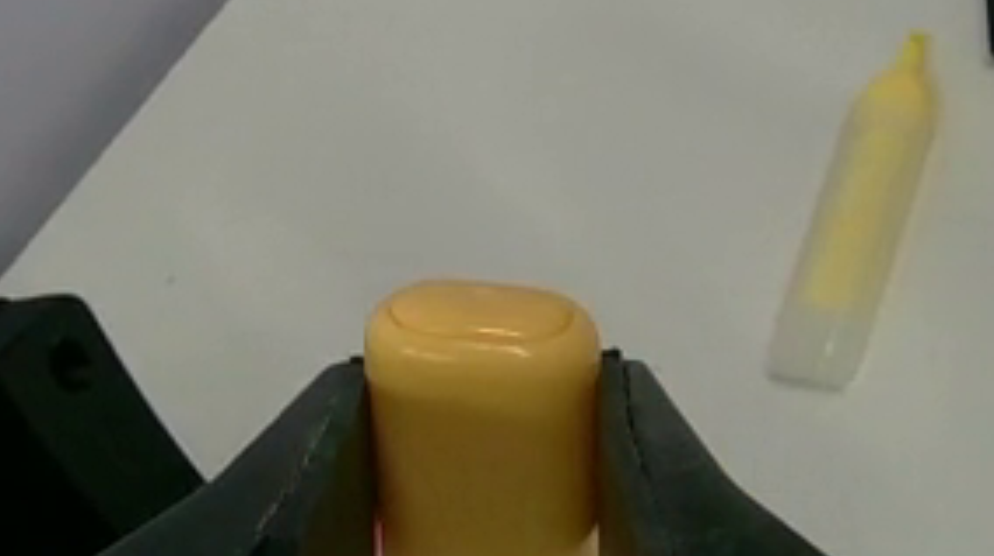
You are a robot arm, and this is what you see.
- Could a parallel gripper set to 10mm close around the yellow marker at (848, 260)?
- no
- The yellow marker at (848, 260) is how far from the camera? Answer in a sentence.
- The z-distance from the camera to the yellow marker at (848, 260) is 354mm.
